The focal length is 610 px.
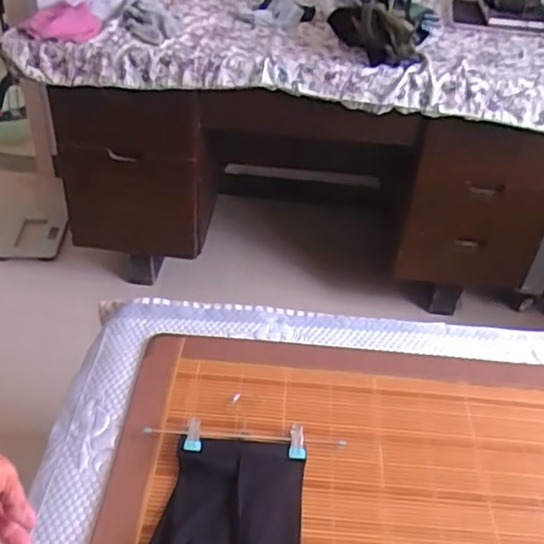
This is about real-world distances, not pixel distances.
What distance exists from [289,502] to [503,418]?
0.382m

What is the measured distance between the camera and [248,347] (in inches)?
41.14

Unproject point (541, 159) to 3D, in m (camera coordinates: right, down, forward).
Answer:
(0.629, -0.261, 1.461)

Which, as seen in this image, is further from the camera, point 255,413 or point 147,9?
point 147,9

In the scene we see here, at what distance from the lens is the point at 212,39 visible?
140.2cm

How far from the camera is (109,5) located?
1.484 meters

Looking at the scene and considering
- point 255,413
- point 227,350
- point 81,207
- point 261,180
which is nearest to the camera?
point 255,413

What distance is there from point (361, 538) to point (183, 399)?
1.088 feet

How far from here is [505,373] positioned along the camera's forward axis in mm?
1047

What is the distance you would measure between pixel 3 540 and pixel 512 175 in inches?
53.74

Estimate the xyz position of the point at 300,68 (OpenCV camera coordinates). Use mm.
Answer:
(60, -432, 1330)

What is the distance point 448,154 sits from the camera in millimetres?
1492

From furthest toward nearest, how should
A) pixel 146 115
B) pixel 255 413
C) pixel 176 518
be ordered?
1. pixel 146 115
2. pixel 255 413
3. pixel 176 518

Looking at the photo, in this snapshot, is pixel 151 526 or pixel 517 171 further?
pixel 517 171

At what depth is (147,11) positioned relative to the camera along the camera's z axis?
1.428 meters

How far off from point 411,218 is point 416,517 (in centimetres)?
107.6

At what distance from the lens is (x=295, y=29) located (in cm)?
151.2

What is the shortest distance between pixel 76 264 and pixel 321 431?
1.245m

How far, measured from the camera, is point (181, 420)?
0.902 metres

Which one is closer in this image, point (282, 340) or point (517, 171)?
point (282, 340)

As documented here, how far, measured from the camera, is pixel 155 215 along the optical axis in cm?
166.0

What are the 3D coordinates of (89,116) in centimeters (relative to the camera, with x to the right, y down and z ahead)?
(-43.8, -37.2, 147.3)

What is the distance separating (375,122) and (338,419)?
2.528ft
